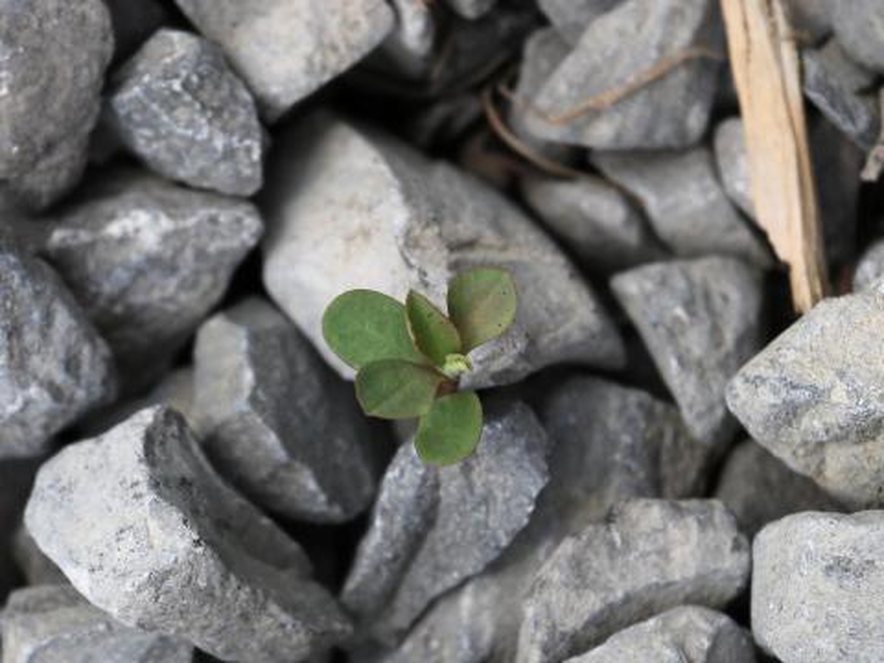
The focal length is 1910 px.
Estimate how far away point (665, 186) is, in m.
0.271
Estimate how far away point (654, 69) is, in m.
0.261
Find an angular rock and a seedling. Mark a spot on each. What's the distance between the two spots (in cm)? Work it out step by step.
Angular rock: at (418, 245), depth ≈ 25.0 cm
Seedling: at (422, 356), depth ≈ 23.7 cm
Difference in the image plane ≈ 1.4 cm
Depth difference = 25.0 − 23.7 = 1.3 cm
Distance = √(difference in the image plane² + depth difference²) = √(1.4² + 1.3²) = 1.9 cm
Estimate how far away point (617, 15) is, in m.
0.263
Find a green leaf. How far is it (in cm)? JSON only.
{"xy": [367, 328], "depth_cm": 23.5}
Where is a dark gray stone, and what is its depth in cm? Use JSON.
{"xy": [188, 115], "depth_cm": 25.0}
